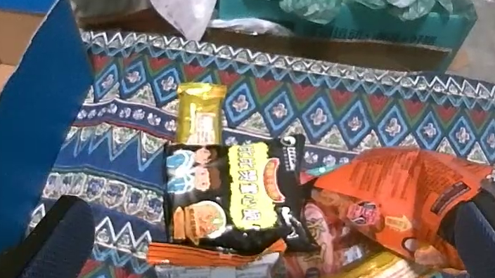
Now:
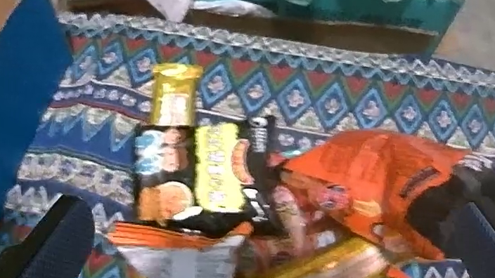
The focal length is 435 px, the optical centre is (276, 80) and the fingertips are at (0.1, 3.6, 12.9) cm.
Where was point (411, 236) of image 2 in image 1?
[444, 250]
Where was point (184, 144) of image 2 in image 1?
[216, 163]
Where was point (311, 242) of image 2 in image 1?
[339, 257]
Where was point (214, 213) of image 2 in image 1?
[248, 231]
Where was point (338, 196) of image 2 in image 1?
[369, 213]
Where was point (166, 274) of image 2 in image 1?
out of view
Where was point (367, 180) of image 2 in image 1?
[397, 197]
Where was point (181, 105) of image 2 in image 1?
[208, 124]
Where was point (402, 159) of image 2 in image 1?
[432, 175]
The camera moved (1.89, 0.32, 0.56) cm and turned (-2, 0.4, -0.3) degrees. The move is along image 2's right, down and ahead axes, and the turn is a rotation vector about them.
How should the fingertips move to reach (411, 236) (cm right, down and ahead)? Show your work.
Match in image 1: (444, 250)
Lens distortion: too large to triangulate
Depth by eye ≈ 22.7 cm
Right of the camera ≈ 7.6 cm
Down from the camera ≈ 8.9 cm
From the fingertips = (right, down, depth) − fingertips = (7.6, 8.9, 22.7) − (0.1, 3.6, 12.9) = (7.5, 5.3, 9.8) cm
Between the fingers? no
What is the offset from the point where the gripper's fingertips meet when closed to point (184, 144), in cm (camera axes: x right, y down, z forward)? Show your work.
Match in image 1: (216, 163)
Lens distortion: small
With the camera's turn undone = (216, 163) rotated by (2, -0.4, 0.3) degrees = (213, 147)
Shift in x = 213 − 184 = 29 px
Pixels from centre = 213 − 276 = -63 px
Depth = (focal length × move right − pixels from centre × move ahead) / shift = (435 × 1.89 − (-63) × 0.56) / 29 = (822.15 − (-35.28)) / 29 = 857.43 / 29 = 29.6 cm
Right of the camera ≈ -6.4 cm
Down from the camera ≈ 4.5 cm
From the fingertips = (right, down, depth) − fingertips = (-6.4, 4.5, 29.6) − (0.1, 3.6, 12.9) = (-6.5, 0.9, 16.7) cm
Between the fingers? no
